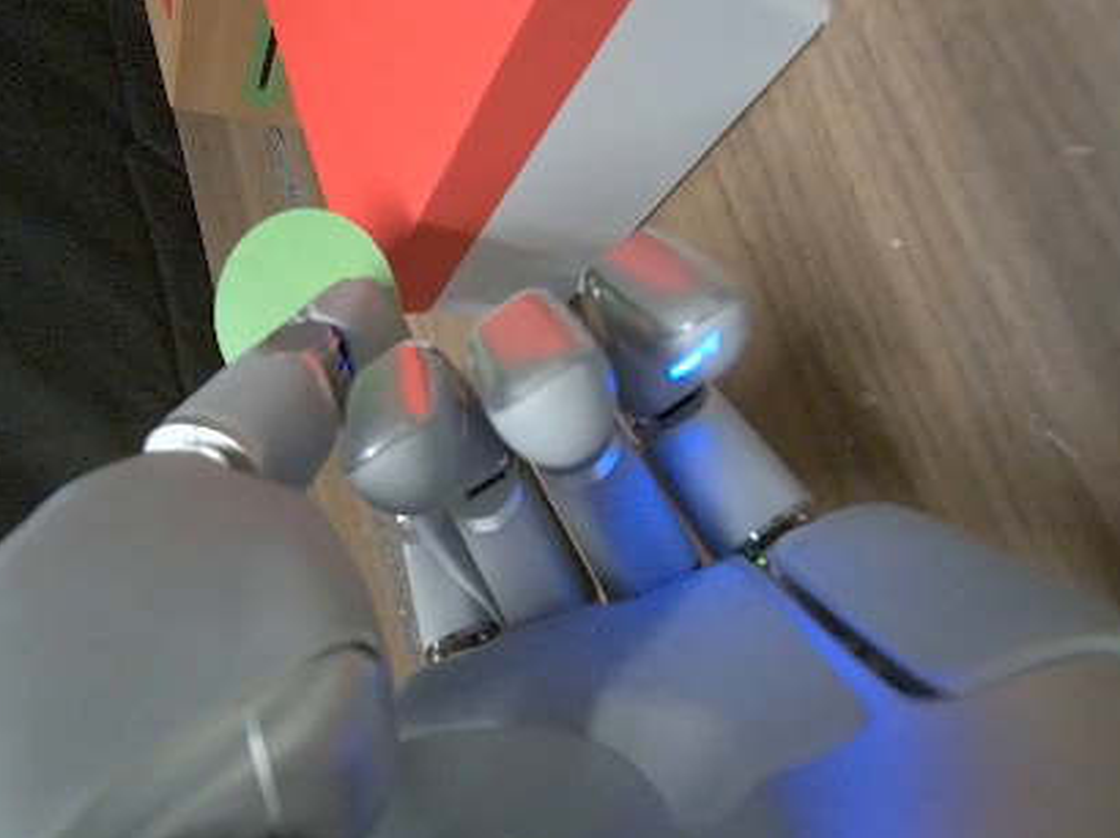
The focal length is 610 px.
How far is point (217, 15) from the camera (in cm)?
29.4
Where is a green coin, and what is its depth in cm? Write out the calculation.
Location: (305, 250)
Edge pixels: (214, 303), (371, 239)
Size in pixels = sqrt((371 - 214)**2 + (303 - 239)**2) = 170 px
Real size ~ 3.5 cm
Depth = focal length * real size / size in pixels = 610 * 3.5 / 170 = 12.6 cm
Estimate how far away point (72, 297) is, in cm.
58.8
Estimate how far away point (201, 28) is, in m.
0.298
